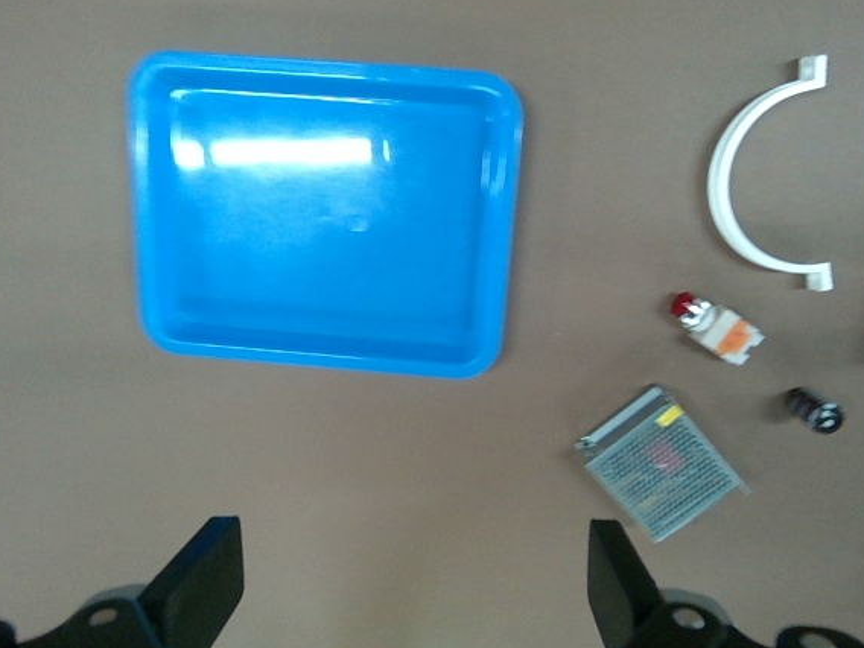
how much to move the arm left or right and up or down so it lines up with the blue tray at x=327, y=201
(in mm) Spell it out.
=> one hundred four millimetres to the left; one hundred forty-five millimetres up
What's the along-axis gap between the gripper tips and the blue tray at x=327, y=201, in mm? Spell it out.
=> three hundred eighty-eight millimetres
